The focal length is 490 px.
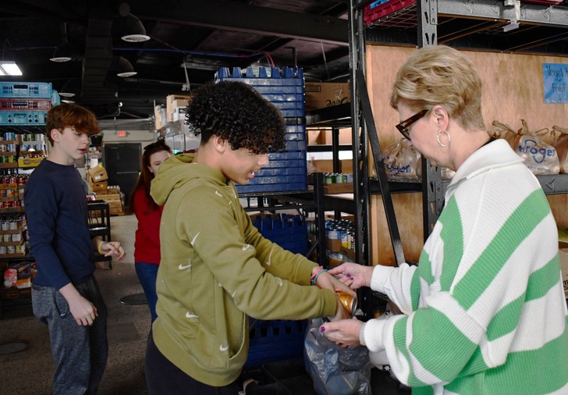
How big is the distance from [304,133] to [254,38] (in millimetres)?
6388

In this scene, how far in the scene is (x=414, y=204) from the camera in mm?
2818

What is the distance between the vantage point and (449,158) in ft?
4.27

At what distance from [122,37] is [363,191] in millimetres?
5056

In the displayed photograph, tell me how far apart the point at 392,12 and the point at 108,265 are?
7.13 m

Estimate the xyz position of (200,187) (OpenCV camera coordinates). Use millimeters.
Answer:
(-233, -27, 1379)

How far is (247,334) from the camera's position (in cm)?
158

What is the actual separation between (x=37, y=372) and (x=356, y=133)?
337 centimetres

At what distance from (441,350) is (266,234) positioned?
2278 mm

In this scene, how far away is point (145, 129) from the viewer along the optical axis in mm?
21812

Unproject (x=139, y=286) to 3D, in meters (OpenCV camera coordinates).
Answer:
(-2.02, 1.24, 6.88)

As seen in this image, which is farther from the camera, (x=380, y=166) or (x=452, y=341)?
(x=380, y=166)

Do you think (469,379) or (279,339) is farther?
(279,339)

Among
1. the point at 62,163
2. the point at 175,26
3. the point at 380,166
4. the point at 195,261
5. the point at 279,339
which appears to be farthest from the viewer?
the point at 175,26

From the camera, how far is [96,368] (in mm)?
2904

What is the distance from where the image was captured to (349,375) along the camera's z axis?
7.59 feet

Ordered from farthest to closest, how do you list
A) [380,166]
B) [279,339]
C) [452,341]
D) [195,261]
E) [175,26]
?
[175,26] > [279,339] > [380,166] > [195,261] > [452,341]

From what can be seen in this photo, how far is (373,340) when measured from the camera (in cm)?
124

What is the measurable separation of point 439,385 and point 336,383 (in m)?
1.15

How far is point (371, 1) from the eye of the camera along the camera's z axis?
226cm

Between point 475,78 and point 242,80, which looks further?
point 242,80

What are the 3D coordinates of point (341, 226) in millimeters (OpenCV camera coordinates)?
(398, 203, 3414)

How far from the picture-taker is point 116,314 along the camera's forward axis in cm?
563
